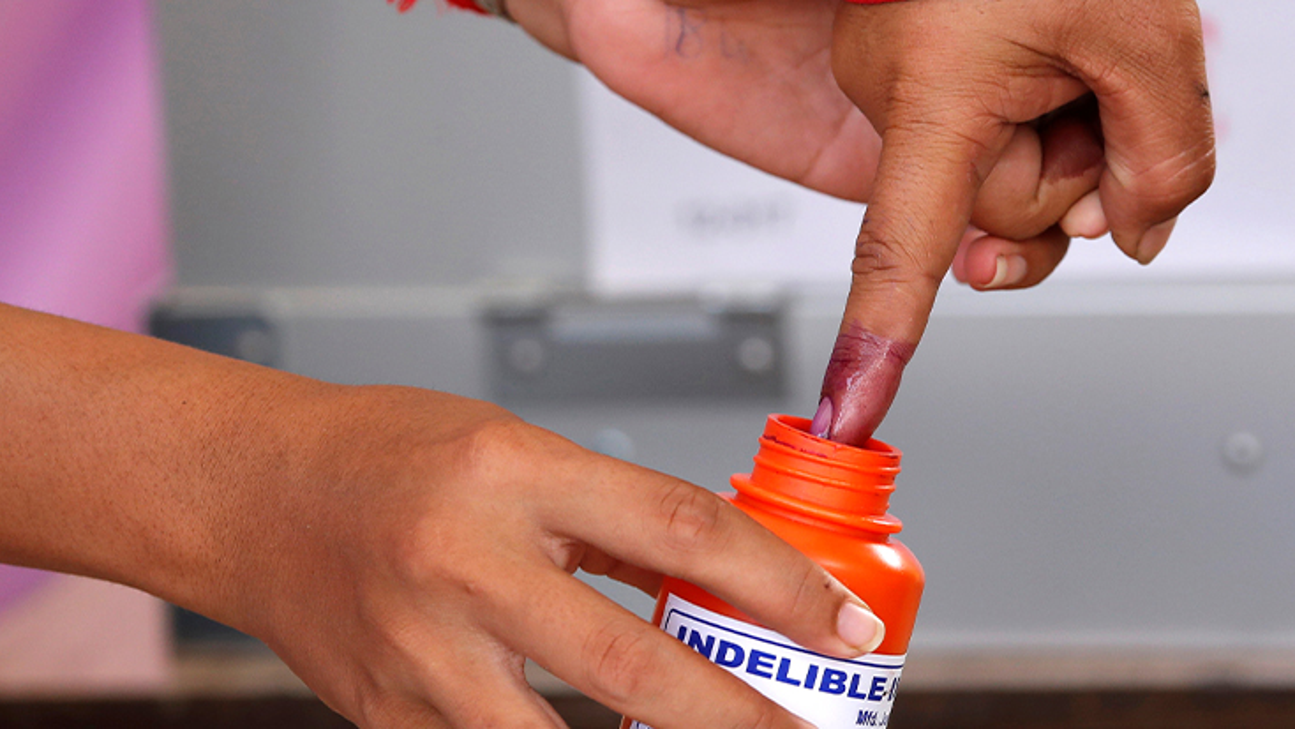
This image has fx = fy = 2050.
Q1. What's the distance from my viewpoint to point (x=1013, y=479)? Roughly is fine. Tell me briefly.
A1. About 69 cm.

Q2. How far is the metal latch at (x=637, y=348) to point (x=909, y=228)? Roughly is fine. Tell me briefly.
A2. Best guess: 31 cm.

Q3. Compared with the metal latch at (x=637, y=348), is point (x=200, y=390) closer to the camera? True or false?
A3. true

Q4. I'd like the distance from the camera to point (x=773, y=129). Roughly is fine. Tell me briefly.
A4. I'd estimate 51 cm.

Q5. What's the depth to point (x=909, y=228)? Roughly is fine. Tell me briefly.
A5. 40 cm.

